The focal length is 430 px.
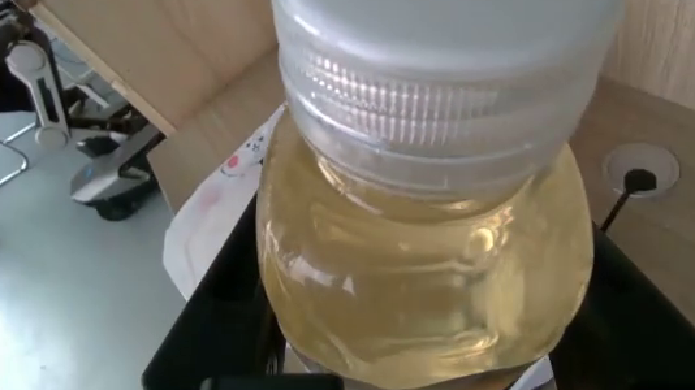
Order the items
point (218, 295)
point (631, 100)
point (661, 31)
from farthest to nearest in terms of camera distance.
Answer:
point (631, 100)
point (661, 31)
point (218, 295)

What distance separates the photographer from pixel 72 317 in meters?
1.598

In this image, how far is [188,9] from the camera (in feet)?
2.185

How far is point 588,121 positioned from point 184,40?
59.5cm

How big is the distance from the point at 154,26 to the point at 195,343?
0.704 metres

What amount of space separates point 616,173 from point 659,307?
354 mm

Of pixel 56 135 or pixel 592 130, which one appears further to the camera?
pixel 56 135

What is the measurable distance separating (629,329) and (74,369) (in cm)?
176.3

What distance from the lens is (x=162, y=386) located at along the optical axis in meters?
0.067

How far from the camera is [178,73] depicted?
0.713 metres

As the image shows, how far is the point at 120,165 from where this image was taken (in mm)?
1650

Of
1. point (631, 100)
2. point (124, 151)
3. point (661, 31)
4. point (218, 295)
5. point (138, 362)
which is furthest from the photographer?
point (124, 151)

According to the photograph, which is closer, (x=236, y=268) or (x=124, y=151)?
(x=236, y=268)

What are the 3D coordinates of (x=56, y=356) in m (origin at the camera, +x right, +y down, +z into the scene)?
(-1.003, 0.560, 1.511)

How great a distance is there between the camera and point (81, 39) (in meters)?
0.633

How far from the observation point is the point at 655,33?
0.338m

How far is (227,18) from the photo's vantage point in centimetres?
69.6

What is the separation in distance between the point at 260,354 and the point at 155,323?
5.128 feet

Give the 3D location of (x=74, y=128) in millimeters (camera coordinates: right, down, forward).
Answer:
(-1047, -258, 1677)

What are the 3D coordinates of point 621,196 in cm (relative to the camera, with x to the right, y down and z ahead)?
(23.7, 0.2, 35.9)

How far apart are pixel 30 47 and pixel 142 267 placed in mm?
812

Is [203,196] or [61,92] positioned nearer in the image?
[203,196]

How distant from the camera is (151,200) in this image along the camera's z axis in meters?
1.851
